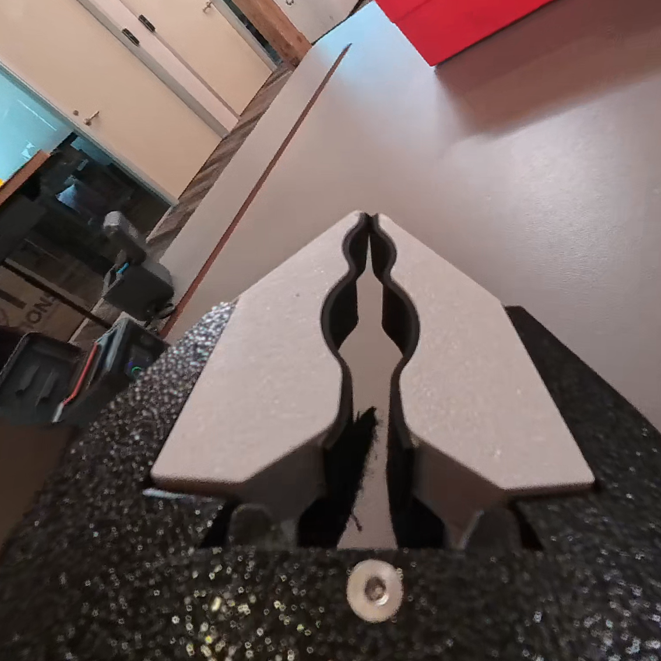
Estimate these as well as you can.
estimated depth of the plain grey counter at (x=658, y=250):
16 cm
depth difference (the spot at pixel (x=528, y=217) farther than the spot at pixel (x=418, y=280)):
11 cm
the spot at pixel (x=202, y=619) depth estimate:
5 cm
camera-to-spot at pixel (x=269, y=242) distance:
40 cm
the spot at pixel (x=95, y=581) distance from lens:
6 cm
the spot at pixel (x=528, y=217) → the plain grey counter at (x=658, y=250) length:
6 cm
the spot at pixel (x=614, y=319) depth:
15 cm
